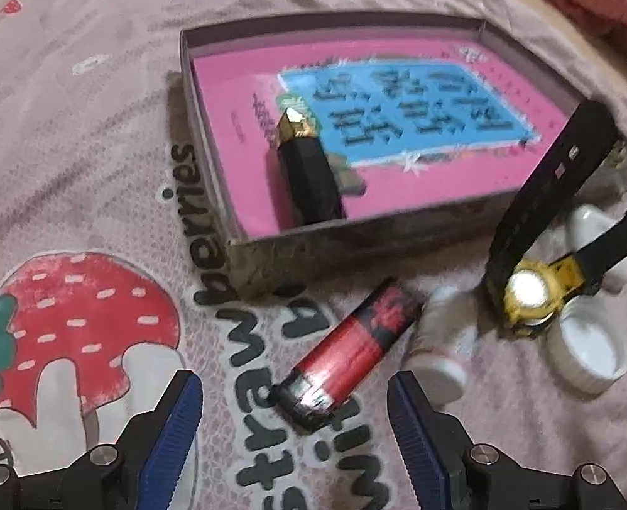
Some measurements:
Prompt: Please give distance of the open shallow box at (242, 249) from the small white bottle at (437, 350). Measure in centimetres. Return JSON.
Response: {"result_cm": 8.3}

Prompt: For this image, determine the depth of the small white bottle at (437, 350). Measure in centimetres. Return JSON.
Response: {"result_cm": 14.0}

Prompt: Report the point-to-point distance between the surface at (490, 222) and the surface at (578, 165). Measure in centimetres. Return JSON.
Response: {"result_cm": 9.8}

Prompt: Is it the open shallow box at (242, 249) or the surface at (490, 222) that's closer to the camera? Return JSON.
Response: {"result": "open shallow box at (242, 249)"}

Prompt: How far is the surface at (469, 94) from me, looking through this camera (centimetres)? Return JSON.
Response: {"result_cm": 27.0}

